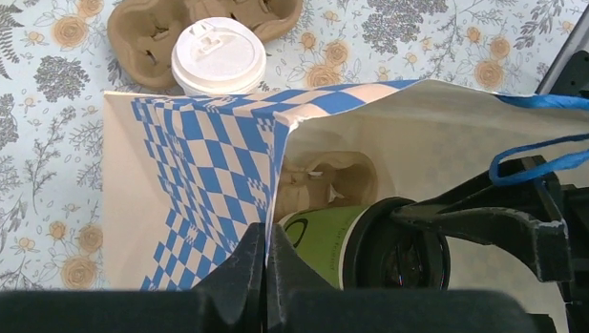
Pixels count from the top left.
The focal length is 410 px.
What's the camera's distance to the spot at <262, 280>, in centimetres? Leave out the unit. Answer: 9.6
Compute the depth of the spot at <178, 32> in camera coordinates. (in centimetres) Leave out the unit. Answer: 48.4
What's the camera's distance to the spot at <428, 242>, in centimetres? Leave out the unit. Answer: 26.2
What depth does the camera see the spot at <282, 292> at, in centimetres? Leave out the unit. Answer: 8.2
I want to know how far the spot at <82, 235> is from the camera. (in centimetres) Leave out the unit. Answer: 45.6
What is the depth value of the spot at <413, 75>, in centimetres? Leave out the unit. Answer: 53.7
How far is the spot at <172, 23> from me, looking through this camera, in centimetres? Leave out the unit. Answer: 48.1
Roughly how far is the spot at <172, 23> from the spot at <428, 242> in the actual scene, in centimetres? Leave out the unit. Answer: 38.5
